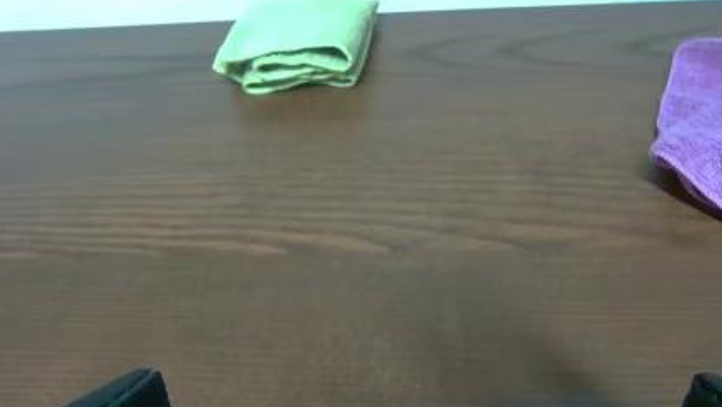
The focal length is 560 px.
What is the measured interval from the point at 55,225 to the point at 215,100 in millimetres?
166

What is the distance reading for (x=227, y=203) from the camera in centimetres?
38.3

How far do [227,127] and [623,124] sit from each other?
305 millimetres

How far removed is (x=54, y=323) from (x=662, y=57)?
19.33 inches

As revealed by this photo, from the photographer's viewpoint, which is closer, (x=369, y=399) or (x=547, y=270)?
(x=369, y=399)

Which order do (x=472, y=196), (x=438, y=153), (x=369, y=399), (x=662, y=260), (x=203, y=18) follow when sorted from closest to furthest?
(x=369, y=399) → (x=662, y=260) → (x=472, y=196) → (x=438, y=153) → (x=203, y=18)

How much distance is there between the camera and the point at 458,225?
0.336 m

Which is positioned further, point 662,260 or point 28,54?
point 28,54

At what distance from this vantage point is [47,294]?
339 mm

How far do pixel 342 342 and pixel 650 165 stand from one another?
236 mm

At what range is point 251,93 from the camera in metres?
0.492

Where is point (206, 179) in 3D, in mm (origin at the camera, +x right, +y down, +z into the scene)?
(-108, -17, 407)

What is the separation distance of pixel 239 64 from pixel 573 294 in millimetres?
327

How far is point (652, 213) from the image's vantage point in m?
0.321

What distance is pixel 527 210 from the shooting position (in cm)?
33.8

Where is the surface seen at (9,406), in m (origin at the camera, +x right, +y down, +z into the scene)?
(-0.168, 0.098, 0.285)

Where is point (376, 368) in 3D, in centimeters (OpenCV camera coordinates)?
(0.8, 8.0, 27.0)

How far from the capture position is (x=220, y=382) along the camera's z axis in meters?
0.278

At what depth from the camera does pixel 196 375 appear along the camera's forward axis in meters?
0.283

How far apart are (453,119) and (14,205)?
12.56 inches

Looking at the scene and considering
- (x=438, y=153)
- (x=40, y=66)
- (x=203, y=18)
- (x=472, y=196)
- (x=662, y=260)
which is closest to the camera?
(x=662, y=260)

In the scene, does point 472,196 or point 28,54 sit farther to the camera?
point 28,54

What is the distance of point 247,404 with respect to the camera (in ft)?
0.872
